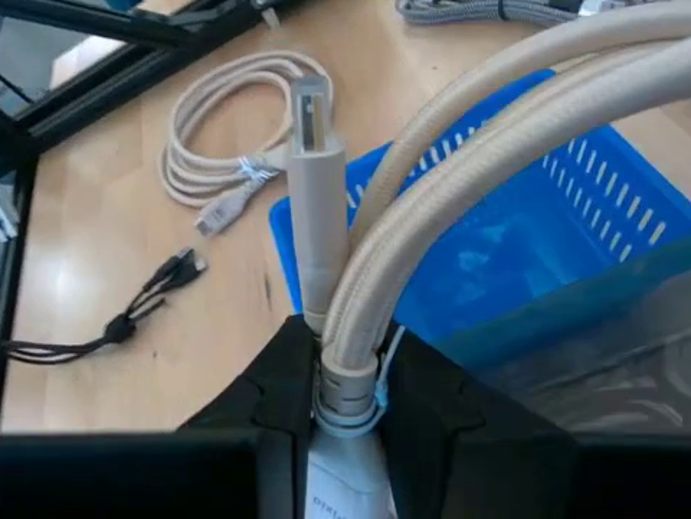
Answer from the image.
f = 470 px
From the camera's viewpoint, the closer of the point at (108, 369) and the point at (629, 348) is the point at (629, 348).
The distance between the camera and the point at (644, 166) comes out to 7.4 inches.
The point at (454, 29) and the point at (108, 369) are 13.6 inches apart.
Of the point at (337, 368) and the point at (632, 244), the lower depth value goes to the point at (337, 368).
The distance of the point at (664, 126) from the point at (644, 166) is about 3.7 inches.
The point at (664, 126) has a depth from the camera of 10.2 inches.
